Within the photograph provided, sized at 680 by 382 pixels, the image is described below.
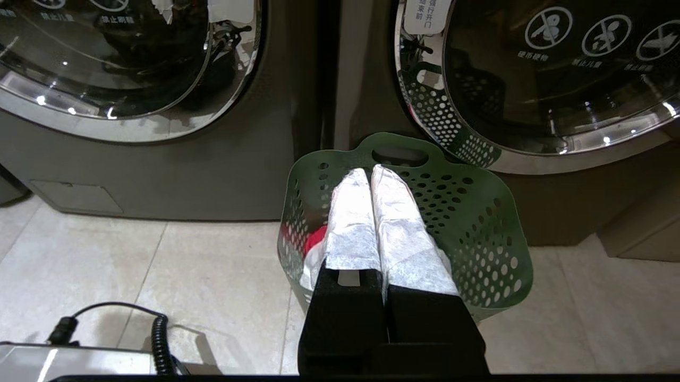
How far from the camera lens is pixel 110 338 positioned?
70.9 centimetres

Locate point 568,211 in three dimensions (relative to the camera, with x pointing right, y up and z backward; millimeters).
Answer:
(498, -46, -761)

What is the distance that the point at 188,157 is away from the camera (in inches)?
27.08

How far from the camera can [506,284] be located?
0.579 m

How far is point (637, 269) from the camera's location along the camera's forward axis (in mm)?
876

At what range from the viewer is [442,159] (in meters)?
0.626

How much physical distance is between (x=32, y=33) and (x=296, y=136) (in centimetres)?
41.2

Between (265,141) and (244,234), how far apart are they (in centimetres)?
30.0

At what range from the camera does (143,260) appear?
2.658ft

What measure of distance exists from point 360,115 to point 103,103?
43.4 centimetres

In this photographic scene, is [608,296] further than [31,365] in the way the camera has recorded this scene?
Yes

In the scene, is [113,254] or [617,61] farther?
[113,254]

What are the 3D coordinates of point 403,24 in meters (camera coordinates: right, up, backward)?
(0.079, 0.216, -0.448)

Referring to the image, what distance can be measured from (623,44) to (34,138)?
96.8 centimetres

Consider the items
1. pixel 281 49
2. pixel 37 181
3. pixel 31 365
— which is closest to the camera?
pixel 31 365

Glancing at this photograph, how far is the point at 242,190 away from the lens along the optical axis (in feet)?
2.565

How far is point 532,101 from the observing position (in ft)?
1.803

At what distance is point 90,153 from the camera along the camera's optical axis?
2.192ft

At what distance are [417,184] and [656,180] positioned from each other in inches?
18.28

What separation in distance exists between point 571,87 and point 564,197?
0.283m

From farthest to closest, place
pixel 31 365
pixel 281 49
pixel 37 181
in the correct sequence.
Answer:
pixel 37 181 > pixel 281 49 > pixel 31 365

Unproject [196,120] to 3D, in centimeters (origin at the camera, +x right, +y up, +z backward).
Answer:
(-25.3, 12.2, -60.1)

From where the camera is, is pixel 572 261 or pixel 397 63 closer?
pixel 397 63
